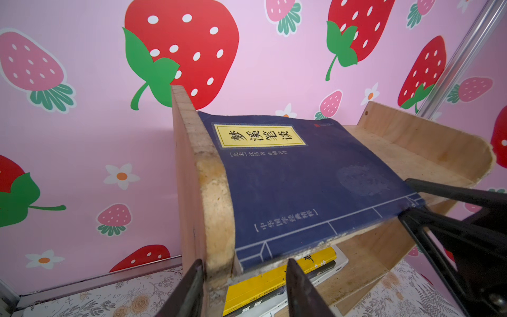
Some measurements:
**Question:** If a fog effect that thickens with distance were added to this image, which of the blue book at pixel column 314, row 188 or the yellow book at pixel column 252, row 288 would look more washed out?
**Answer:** the yellow book

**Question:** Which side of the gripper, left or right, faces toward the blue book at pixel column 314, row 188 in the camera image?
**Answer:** right

